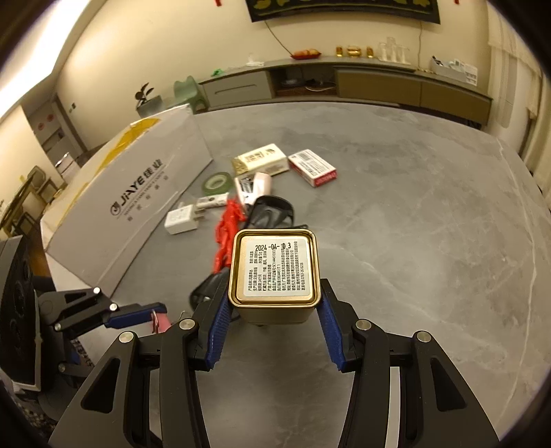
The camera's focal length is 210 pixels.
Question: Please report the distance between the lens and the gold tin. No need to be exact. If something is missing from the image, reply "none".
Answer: 110 millimeters.

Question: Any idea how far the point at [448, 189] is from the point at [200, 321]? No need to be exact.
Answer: 324 millimeters.

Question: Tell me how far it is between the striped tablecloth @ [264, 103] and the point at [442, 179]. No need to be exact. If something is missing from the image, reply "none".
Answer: none

